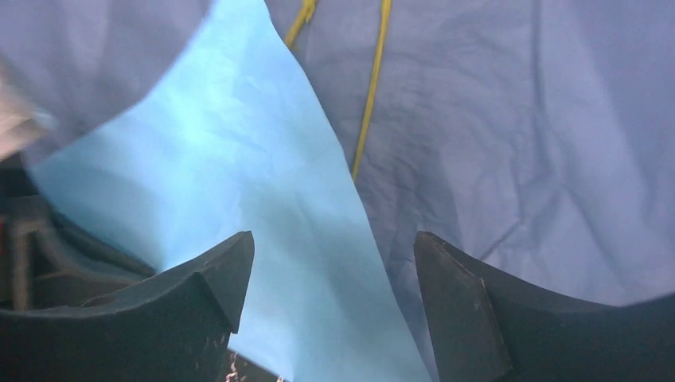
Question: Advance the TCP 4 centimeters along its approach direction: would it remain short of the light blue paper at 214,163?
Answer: yes

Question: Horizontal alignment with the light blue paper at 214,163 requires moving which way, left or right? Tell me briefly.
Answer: With the gripper as reference, the light blue paper at 214,163 sits to the left.

